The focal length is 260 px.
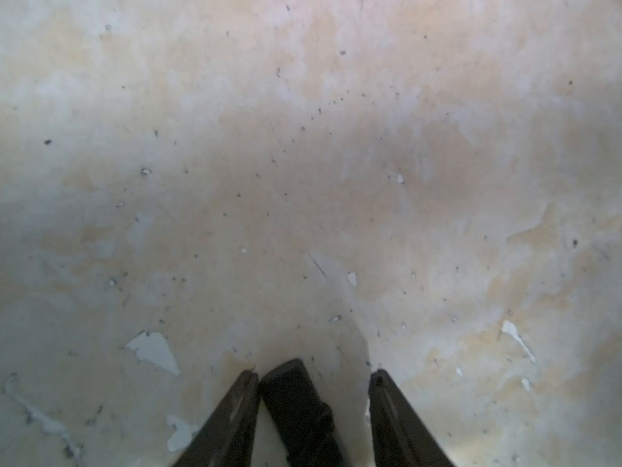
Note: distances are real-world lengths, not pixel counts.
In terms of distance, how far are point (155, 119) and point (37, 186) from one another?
0.04 metres

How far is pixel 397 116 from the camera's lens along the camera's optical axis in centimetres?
10.6

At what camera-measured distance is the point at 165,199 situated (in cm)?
9.7

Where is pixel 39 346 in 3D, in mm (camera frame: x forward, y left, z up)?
(91, 91, -35)

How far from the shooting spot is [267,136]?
101mm

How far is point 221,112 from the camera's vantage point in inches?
3.96

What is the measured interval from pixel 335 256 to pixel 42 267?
3.98 inches

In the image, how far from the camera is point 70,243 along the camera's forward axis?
3.68 inches

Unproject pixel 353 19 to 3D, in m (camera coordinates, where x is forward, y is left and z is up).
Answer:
(0.107, -0.018, 0.083)

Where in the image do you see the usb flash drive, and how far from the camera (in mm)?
[294,400], 91 mm

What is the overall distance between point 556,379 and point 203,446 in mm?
131

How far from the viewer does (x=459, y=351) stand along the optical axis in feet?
0.33

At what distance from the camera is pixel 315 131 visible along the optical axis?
0.10 m

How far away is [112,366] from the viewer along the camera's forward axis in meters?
0.09

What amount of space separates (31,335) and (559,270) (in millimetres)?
199
